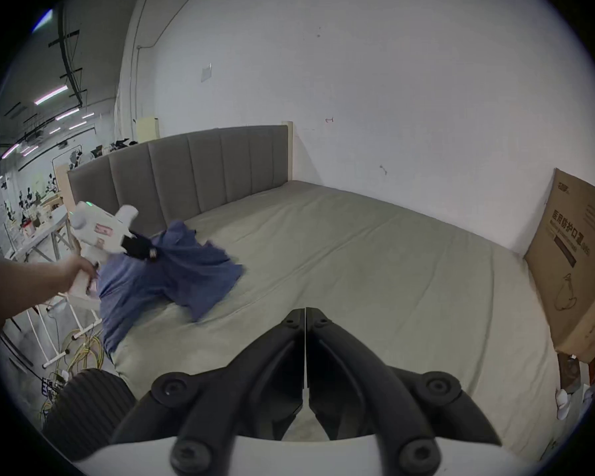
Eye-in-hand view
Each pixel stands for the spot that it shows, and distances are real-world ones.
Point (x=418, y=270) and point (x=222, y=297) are five hundred twenty millimetres apart.
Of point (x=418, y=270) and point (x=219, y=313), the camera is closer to point (x=219, y=313).
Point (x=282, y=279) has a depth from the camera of four hundred forty-nine millimetres.
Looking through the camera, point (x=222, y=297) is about three hundred ninety-four millimetres away.
